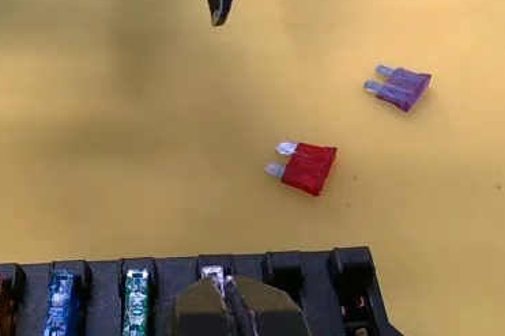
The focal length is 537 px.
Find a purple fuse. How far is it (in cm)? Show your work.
Pixel: (401, 86)
Opposite edges: (376, 71), (420, 95)
Size in the image = √((420 - 376)² + (95 - 71)²) = 50 px
Physical size ≈ 1.7 cm
Depth = focal length · physical size / size in the image = 537 · 1.7 / 50 = 18.3 cm
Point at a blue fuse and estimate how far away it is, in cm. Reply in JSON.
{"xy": [61, 319], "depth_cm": 10.9}
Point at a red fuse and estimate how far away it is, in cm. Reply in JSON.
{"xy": [305, 168], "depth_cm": 15.8}
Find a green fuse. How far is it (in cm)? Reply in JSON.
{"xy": [137, 312], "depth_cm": 11.1}
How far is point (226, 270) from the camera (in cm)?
12.0
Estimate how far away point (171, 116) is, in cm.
17.1
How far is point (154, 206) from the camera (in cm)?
15.4
